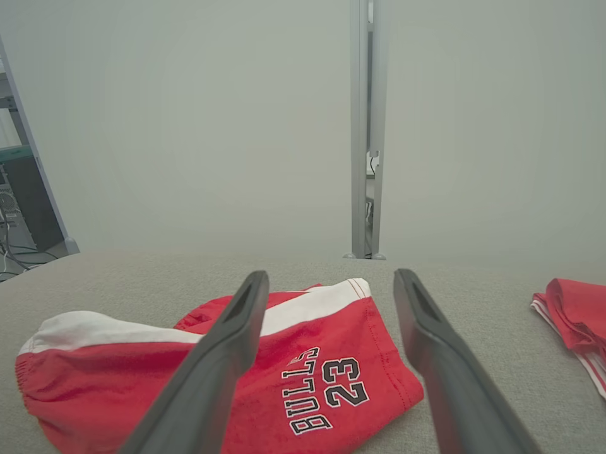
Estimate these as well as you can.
From the look of it, the point at column 6, row 424 is 24 cm from the camera.
Of the point at column 412, row 391 and the point at column 387, row 62, the more remote from the camera is the point at column 387, row 62.
The distance between the camera and the point at column 227, row 241 comes out to 94 cm.
Of the point at column 501, row 371 and the point at column 362, row 130, the one with the larger depth is the point at column 362, row 130.
